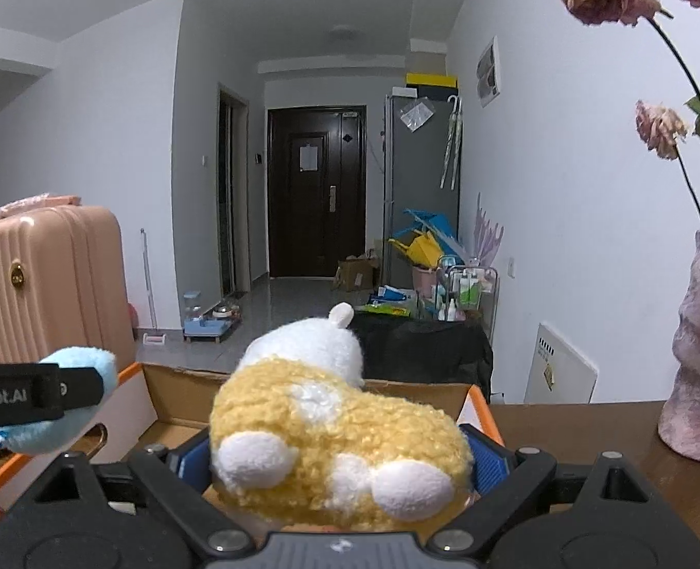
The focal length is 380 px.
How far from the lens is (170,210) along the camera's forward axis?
7.852 ft

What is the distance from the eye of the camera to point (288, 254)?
4.67m

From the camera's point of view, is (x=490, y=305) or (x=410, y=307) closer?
(x=490, y=305)

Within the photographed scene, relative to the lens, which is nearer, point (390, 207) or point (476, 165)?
point (476, 165)

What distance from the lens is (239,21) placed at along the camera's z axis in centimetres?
280.8

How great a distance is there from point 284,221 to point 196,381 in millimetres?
4387

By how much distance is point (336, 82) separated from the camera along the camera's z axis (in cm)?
413.4

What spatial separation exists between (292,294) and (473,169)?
2.32 metres

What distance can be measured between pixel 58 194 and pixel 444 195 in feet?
9.87

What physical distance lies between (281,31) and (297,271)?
2.84 meters

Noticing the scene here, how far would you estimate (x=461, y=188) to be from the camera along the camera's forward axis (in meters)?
2.63

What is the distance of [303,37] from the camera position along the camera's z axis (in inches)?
130.83

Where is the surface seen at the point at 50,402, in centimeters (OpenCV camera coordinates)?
(-10.1, 3.5, 9.4)

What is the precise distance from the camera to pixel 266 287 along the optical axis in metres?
4.25

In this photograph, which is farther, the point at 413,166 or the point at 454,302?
the point at 413,166

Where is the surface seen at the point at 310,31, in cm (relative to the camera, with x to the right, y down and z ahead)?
(-37.0, -252.7, 317.2)

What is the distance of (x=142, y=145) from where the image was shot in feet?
7.50

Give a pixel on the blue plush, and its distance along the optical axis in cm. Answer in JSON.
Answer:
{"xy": [58, 432], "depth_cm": 12.7}
